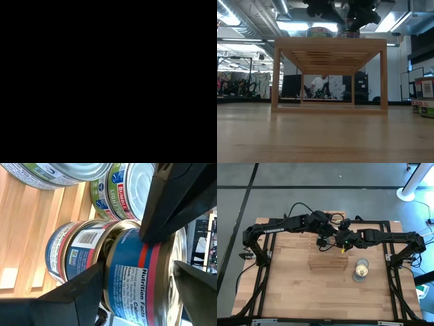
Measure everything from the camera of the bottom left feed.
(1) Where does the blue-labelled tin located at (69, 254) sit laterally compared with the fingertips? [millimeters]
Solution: 57 mm to the left.
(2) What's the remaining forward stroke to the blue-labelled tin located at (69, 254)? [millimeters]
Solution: 23 mm.
